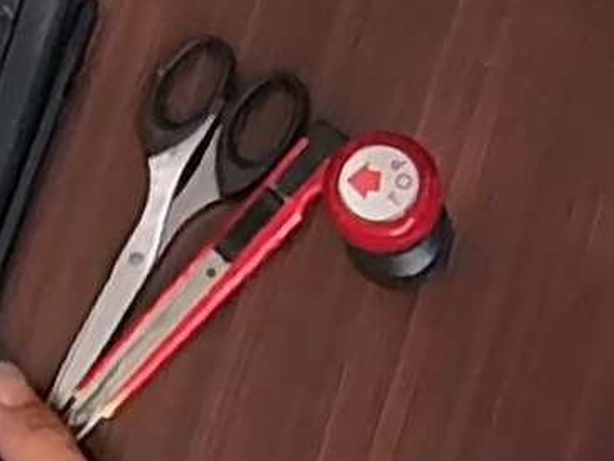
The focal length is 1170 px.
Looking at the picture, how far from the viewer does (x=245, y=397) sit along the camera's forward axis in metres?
0.409

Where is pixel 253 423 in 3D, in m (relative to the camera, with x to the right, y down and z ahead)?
(-0.018, 0.067, 0.408)

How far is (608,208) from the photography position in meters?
0.406

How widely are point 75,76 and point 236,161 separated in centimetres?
7.1

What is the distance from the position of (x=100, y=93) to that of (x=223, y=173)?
0.057 m

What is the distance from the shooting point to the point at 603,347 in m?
0.405

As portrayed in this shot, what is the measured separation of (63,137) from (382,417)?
0.157m

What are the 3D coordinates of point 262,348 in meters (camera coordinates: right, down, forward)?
(-0.016, 0.042, 0.411)

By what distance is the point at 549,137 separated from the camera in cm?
41.4

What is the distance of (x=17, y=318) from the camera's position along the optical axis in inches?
16.94

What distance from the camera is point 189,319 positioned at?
41.3 centimetres

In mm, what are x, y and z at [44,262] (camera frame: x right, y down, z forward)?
(-96, 12, 434)

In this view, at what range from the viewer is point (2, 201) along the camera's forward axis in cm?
43.3

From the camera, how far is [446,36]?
1.398 feet

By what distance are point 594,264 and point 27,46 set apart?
0.724ft

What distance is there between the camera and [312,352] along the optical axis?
41.0 cm

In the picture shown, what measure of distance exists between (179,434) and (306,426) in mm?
44

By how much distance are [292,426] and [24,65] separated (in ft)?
0.540
